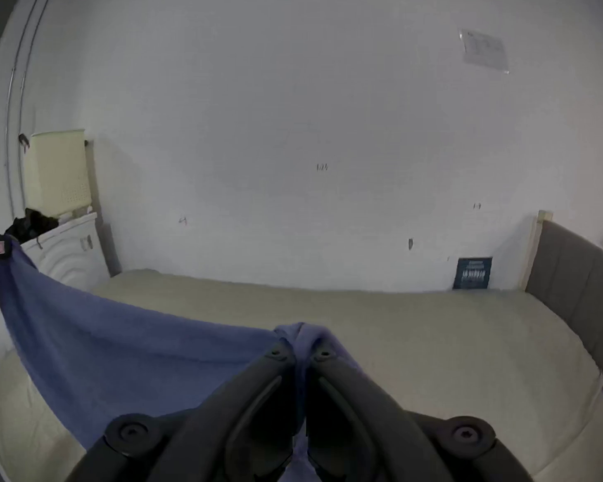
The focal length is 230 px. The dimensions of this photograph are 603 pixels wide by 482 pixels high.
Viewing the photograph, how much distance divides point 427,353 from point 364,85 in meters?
0.86

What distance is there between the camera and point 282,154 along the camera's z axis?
81.0cm

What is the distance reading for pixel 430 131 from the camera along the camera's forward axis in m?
0.68

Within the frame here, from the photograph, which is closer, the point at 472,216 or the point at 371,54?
the point at 371,54

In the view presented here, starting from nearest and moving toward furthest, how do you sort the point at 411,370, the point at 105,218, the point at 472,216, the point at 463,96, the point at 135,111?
the point at 411,370 < the point at 463,96 < the point at 472,216 < the point at 135,111 < the point at 105,218

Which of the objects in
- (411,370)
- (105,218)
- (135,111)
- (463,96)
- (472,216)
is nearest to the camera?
(411,370)

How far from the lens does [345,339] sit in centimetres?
64.0

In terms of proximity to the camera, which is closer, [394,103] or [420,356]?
[420,356]

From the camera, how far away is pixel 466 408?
1.124ft

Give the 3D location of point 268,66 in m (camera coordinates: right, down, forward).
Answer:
(-0.125, -0.642, 0.703)

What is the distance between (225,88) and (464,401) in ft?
4.04

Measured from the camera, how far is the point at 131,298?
2.707ft

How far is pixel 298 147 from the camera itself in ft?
2.59

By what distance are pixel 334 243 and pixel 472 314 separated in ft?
1.90

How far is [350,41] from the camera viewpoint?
61.8 cm

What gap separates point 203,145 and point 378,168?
0.69 metres

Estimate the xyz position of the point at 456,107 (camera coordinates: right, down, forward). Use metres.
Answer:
(0.551, -0.473, 0.625)

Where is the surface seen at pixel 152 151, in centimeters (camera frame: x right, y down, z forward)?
(-70.3, -41.8, 90.7)

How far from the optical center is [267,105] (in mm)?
758

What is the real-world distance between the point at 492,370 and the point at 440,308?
0.33 m

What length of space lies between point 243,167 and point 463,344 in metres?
0.96

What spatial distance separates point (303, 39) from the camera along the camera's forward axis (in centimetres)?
64.3

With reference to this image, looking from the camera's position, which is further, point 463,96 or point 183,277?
point 183,277
